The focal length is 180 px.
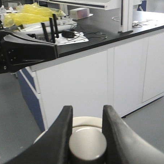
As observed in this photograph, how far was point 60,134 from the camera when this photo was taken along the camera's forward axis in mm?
83

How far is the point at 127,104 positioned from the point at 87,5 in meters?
0.880

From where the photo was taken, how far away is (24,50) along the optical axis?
27.4 cm

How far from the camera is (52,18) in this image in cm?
114.1

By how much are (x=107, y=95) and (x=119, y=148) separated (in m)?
1.310

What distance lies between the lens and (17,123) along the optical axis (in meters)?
1.658

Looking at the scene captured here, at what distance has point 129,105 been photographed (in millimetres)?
1566

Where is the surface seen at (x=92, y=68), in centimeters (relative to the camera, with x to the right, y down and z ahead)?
(7.0, -8.9, 118.1)

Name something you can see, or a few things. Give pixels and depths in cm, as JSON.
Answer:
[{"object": "round knob", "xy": [87, 147], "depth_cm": 8.8}]

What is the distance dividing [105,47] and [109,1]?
29.6 centimetres

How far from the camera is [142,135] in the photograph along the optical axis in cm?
142.8

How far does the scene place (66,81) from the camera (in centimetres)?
111.8

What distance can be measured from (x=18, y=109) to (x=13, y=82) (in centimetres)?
66.5

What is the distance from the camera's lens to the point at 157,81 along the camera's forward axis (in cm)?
164.8

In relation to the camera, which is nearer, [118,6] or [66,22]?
[118,6]

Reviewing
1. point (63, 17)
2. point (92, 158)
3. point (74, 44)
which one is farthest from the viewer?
point (63, 17)

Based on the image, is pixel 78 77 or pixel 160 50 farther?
pixel 160 50

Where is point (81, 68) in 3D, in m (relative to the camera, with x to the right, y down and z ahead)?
(-0.002, -0.086, 1.136)
